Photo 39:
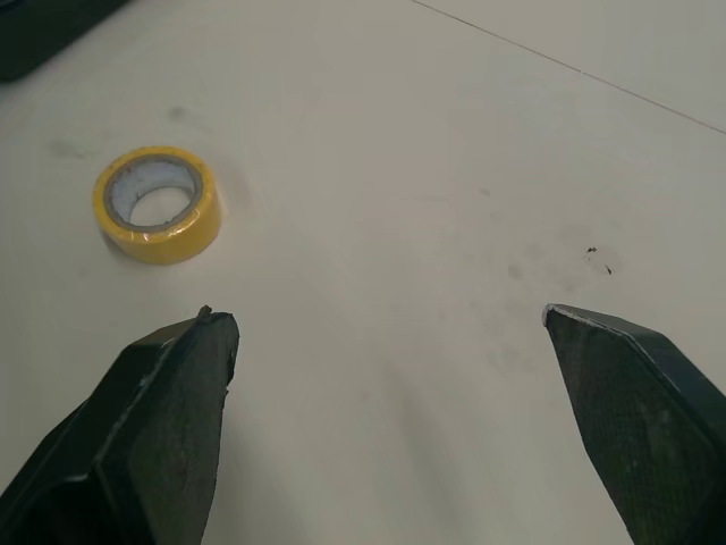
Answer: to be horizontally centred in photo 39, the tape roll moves right.
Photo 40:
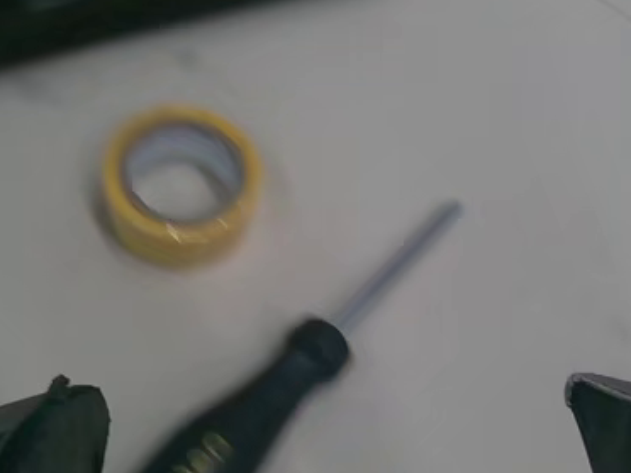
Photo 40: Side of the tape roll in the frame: left.
